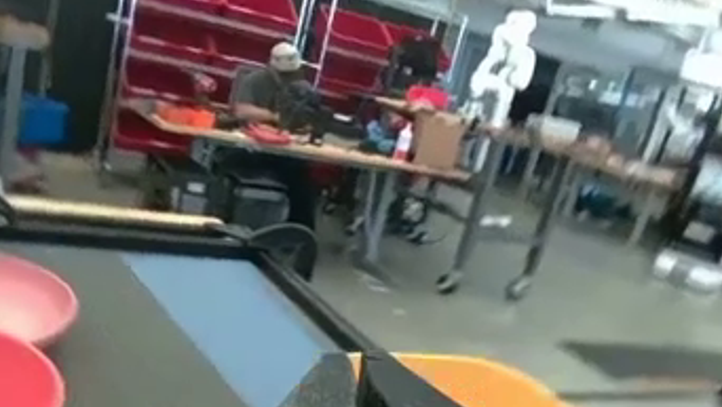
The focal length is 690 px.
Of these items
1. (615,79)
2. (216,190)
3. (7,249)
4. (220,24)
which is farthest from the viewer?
(615,79)

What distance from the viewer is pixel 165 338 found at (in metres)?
0.542

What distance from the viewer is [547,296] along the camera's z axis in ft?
13.588

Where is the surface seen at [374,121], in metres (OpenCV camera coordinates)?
(0.059, -0.434, 3.719)

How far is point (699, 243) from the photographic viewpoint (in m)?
5.073

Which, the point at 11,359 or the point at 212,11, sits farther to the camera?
the point at 212,11

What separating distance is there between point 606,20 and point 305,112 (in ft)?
9.415

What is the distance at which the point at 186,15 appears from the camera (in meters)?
3.802

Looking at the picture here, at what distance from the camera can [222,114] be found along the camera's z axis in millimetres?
3208

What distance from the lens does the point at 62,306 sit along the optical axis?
1.597 ft

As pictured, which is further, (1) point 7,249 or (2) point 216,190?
(2) point 216,190

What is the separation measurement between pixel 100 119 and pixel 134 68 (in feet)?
1.128

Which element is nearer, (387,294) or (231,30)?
(387,294)

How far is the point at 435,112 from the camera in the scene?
3550mm

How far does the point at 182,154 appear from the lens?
3205 mm

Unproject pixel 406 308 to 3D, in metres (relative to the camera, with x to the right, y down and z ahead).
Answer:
(0.208, 0.511, 3.287)

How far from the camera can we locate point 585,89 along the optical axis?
5.306 meters

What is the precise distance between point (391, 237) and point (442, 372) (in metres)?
4.123

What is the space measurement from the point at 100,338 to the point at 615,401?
2.676 m

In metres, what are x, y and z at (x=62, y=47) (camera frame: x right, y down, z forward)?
(-1.636, -0.855, 3.627)

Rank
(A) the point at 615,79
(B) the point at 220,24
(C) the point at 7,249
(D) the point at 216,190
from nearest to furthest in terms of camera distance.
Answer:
(C) the point at 7,249, (D) the point at 216,190, (B) the point at 220,24, (A) the point at 615,79

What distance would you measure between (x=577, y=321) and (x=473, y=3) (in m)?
2.578

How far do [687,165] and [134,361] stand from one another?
5.260 meters
